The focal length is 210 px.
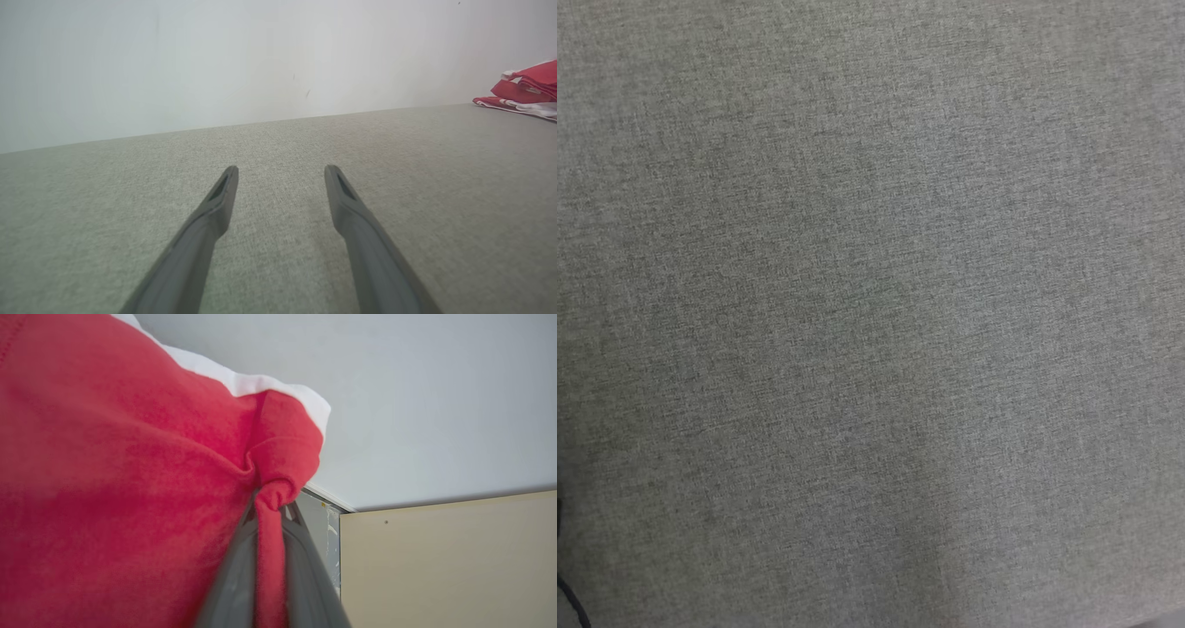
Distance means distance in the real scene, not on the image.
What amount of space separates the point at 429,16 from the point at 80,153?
699 millimetres

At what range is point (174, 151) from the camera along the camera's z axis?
20.2 centimetres

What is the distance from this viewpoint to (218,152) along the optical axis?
201 mm

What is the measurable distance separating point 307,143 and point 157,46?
331 mm

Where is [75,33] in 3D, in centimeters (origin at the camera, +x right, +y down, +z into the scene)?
(-31.8, -20.4, 31.1)

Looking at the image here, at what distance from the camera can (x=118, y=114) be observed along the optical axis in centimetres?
38.8

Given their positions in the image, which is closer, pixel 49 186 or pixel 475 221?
pixel 475 221

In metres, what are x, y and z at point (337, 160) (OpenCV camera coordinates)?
(0.050, -0.004, 0.182)

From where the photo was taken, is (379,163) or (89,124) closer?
(379,163)

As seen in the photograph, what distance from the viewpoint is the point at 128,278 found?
0.095 metres

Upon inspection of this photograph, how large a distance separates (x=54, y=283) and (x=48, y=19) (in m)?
0.415

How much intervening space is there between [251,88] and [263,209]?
367mm

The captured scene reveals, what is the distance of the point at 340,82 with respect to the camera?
0.499 meters

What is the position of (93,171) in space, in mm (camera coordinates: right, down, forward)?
(-152, 5, 169)

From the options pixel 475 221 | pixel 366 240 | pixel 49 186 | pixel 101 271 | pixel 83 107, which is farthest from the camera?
pixel 83 107

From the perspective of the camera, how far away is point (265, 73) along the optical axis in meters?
0.436

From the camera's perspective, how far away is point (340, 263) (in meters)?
0.101

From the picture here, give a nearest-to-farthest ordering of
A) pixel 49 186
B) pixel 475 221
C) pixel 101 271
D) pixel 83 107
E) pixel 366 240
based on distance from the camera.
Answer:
pixel 366 240
pixel 101 271
pixel 475 221
pixel 49 186
pixel 83 107

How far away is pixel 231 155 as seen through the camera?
0.637 feet

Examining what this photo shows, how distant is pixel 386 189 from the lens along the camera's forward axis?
146mm

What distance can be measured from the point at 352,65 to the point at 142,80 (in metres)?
0.434

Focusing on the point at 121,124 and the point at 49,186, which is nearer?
the point at 49,186

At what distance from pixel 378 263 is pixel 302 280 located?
0.043 meters
